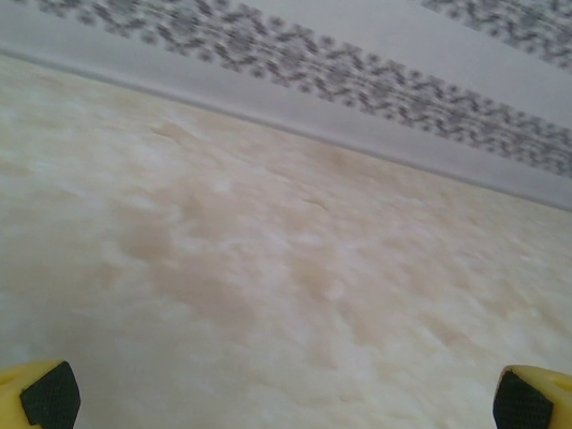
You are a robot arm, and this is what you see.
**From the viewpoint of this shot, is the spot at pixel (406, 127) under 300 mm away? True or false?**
False

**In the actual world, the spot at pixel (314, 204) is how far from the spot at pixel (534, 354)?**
250 mm

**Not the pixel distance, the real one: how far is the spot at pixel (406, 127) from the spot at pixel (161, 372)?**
444 mm

